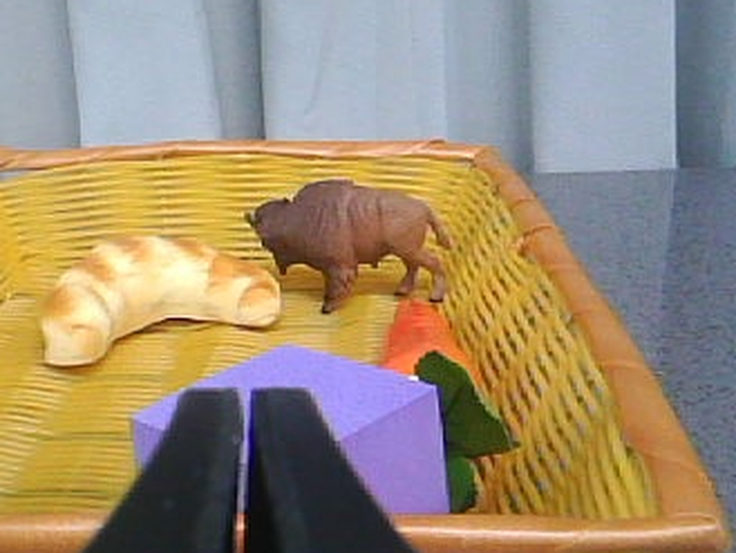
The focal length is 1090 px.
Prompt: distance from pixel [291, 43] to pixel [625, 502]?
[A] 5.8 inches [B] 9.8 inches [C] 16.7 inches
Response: C

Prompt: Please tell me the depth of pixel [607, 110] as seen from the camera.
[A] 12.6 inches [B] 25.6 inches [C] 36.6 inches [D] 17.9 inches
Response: B

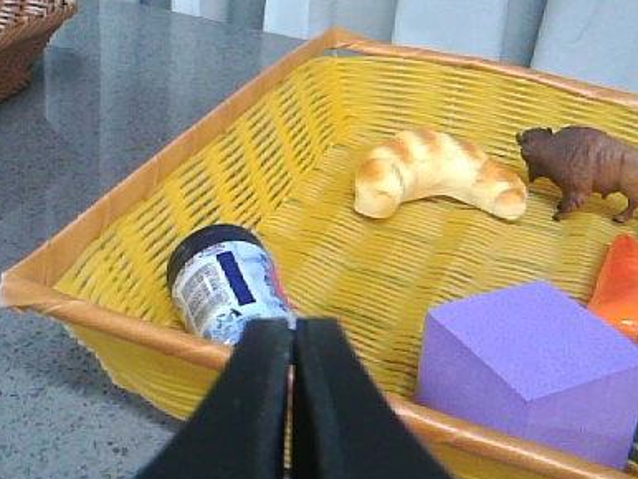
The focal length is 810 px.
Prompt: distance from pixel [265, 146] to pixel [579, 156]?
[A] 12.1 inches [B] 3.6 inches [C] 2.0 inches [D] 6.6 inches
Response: D

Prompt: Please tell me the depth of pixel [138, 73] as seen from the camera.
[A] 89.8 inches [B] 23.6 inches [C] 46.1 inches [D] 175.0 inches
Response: B

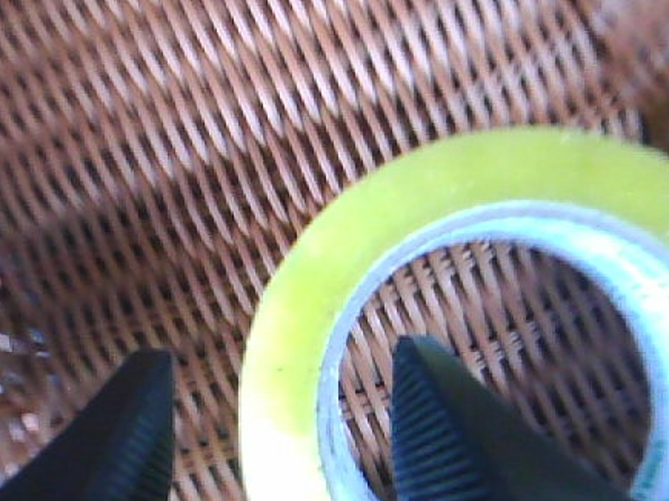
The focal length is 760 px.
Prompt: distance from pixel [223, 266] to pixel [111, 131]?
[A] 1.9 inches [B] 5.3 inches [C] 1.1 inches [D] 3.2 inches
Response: A

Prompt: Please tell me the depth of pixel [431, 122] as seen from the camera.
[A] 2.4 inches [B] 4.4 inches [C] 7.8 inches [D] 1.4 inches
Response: C

